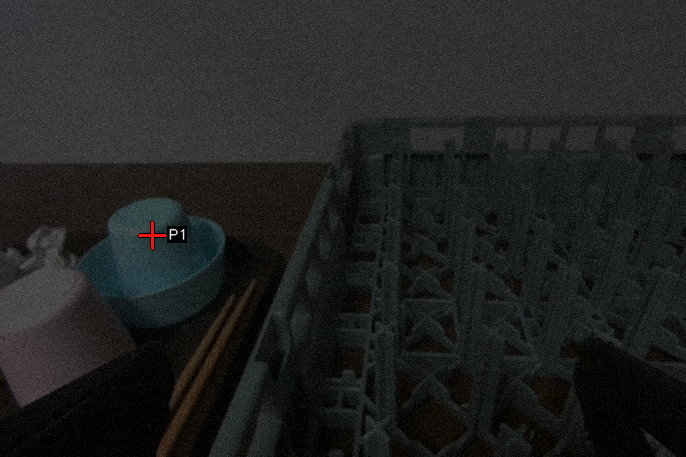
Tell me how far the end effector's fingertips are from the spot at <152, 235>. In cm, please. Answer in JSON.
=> {"value_cm": 26.4}
